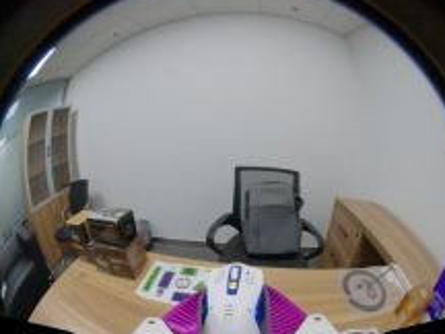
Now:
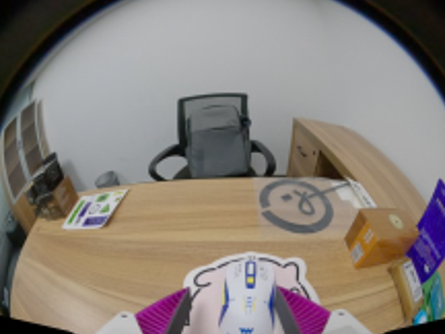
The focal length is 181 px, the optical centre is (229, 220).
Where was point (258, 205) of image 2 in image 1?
[343, 293]
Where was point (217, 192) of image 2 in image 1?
[311, 283]
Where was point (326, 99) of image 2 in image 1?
[359, 174]
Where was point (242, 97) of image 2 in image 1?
[294, 174]
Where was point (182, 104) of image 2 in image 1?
[238, 172]
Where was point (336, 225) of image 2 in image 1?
[389, 303]
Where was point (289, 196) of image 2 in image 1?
[361, 285]
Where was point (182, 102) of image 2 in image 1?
[238, 170]
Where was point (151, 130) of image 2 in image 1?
[195, 190]
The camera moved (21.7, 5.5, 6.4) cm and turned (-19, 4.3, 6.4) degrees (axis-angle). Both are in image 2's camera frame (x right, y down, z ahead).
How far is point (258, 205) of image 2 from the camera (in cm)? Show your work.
Same point in image 1: (343, 293)
Lens distortion: too large to triangulate
Depth by eye: about 35.2 cm
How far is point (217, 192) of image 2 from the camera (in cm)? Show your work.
Same point in image 1: (311, 283)
Lens distortion: too large to triangulate
Depth by eye: about 39.0 cm
